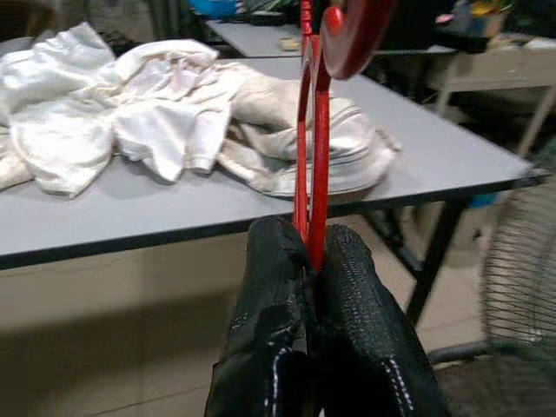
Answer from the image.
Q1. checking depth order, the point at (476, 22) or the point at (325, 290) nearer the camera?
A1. the point at (325, 290)

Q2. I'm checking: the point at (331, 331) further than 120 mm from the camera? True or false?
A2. false

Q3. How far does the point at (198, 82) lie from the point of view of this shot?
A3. 498 mm

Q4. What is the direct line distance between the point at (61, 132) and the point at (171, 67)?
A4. 168 mm

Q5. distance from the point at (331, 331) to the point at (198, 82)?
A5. 492 mm

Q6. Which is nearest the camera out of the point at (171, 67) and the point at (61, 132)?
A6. the point at (61, 132)

